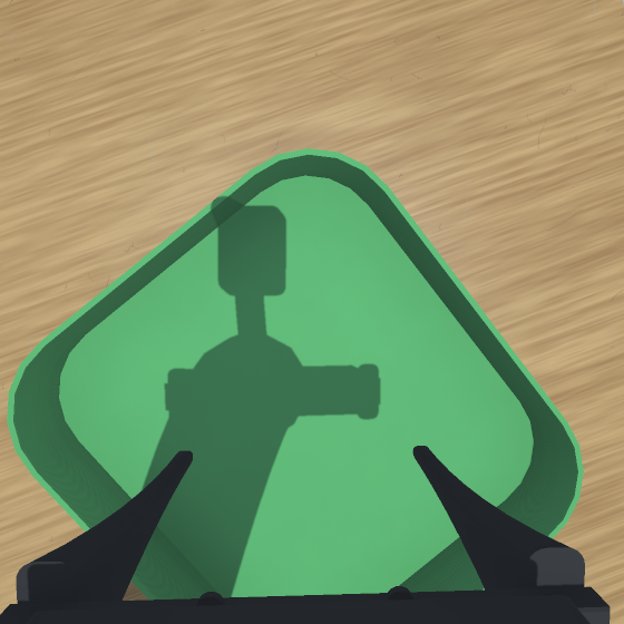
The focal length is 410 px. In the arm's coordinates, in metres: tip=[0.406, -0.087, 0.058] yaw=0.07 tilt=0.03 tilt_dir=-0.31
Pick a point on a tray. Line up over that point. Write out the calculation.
Tray: pixel (293, 397)
Going straight down, the gripper lands at: (299, 401)
Offset right in the picture ≈ -0.004 m
Offset up in the picture ≈ 0.002 m
Picture right, in the arm's axes = (cos(yaw), sin(yaw)) = (cos(0.07), sin(0.07)) = (0.998, 0.070)
Picture up, in the arm's axes = (-sin(yaw), cos(yaw)) = (-0.070, 0.998)
Move = offset right × picture right + offset up × picture up = -0.004 × (0.998, 0.070) + 0.002 × (-0.070, 0.998) = (-0.004, 0.002) m
Target = tip + move = (0.406, -0.087) + (-0.004, 0.002) = (0.402, -0.085) m
Length of the move = √((-0.004)² + 0.002²) = 0.004 m
Lined up before moving (within 0.02 m)? 0.004 < 0.02, so yes
